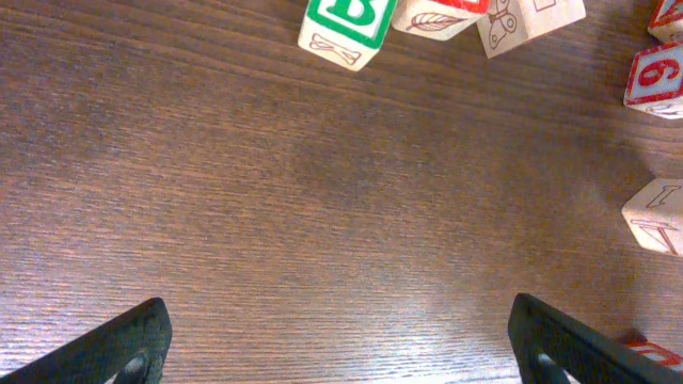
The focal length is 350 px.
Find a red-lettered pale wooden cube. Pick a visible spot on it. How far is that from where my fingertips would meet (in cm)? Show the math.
Where the fingertips would meet: at (339, 315), depth ≈ 9.5 cm
Red-lettered pale wooden cube: at (653, 96), depth ≈ 17.3 cm
Ahead = object depth - fingertip depth = 17.3 - 9.5 = 7.8 cm
Right of the fingertips ≈ 15.8 cm
Down from the fingertips ≈ -8.2 cm
Straight-line distance = √(ahead² + right² + down²) = √(7.8² + 15.8² + (-8.2)²) = 19.4 cm
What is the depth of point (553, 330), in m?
0.077
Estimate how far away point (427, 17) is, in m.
0.143
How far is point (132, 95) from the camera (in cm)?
14.0
